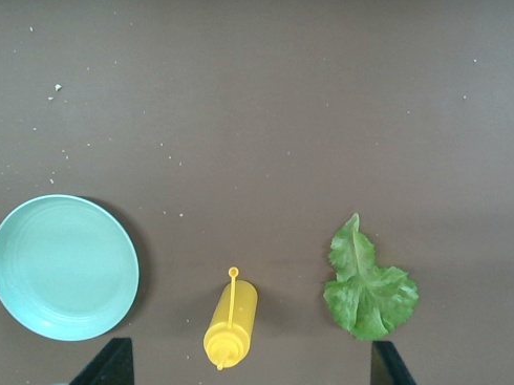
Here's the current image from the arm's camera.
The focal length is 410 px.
Were the lettuce leaf dragged directly away from the gripper, would it drift left or right in this view?
right
If the wrist camera rolled 180 degrees about its lens axis, on which side of the lettuce leaf would the yellow squeeze bottle located at [231, 321] appear, left or right?
right
